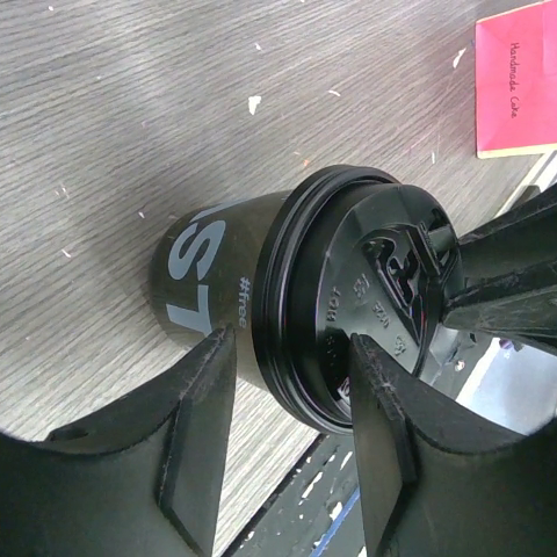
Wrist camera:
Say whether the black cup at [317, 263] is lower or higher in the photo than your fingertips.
Higher

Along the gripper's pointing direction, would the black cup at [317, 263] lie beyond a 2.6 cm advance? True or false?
False

